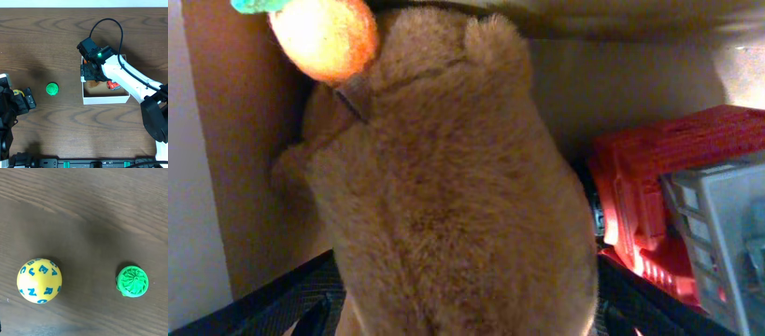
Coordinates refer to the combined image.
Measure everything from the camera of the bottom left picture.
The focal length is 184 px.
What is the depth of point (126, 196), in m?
0.39
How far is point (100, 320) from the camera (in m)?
0.30
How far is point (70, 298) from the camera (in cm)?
30.6
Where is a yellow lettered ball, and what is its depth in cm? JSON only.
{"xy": [39, 280], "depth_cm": 24.8}
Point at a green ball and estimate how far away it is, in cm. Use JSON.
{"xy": [132, 281], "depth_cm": 30.1}
